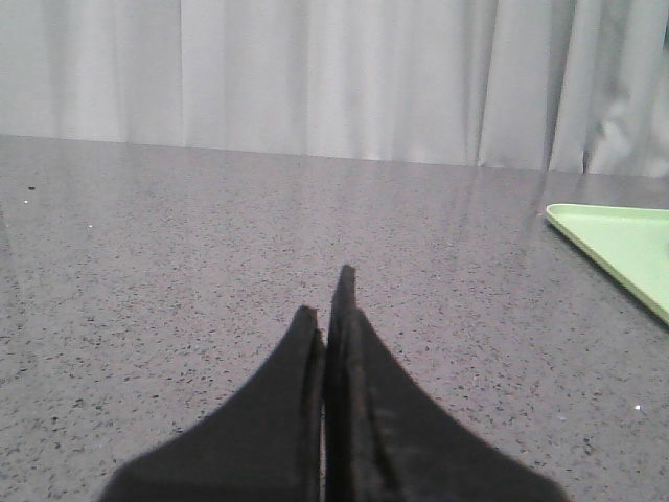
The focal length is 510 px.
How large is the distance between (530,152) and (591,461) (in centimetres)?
61.2

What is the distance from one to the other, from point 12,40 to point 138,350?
0.636 metres

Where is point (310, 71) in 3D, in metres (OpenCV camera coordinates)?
(-0.035, -0.221, 0.726)

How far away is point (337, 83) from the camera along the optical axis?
28.82 inches

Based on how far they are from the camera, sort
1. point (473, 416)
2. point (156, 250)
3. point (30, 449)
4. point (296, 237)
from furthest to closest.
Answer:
point (296, 237)
point (156, 250)
point (473, 416)
point (30, 449)

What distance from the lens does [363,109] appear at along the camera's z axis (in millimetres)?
746

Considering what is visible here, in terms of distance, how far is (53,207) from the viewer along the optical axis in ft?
1.581

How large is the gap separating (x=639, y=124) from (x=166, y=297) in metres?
0.728

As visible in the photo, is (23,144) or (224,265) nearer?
(224,265)

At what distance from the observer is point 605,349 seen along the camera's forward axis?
31.4cm

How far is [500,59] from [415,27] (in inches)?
4.92

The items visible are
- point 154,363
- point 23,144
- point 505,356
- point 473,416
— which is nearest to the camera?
point 473,416

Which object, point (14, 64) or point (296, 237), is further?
point (14, 64)

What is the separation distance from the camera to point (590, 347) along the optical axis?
314 mm

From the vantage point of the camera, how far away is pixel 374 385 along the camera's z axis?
83mm

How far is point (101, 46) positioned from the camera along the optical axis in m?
0.712

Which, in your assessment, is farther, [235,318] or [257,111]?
[257,111]

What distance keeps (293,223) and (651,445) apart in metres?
0.325

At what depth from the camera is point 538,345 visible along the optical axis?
313 millimetres

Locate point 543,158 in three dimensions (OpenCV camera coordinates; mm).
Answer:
(312, -104, 775)

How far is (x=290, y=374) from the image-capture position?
0.087 m

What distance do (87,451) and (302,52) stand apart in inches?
23.95

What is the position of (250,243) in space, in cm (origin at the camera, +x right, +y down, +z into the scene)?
(-7.2, 1.3, 43.3)
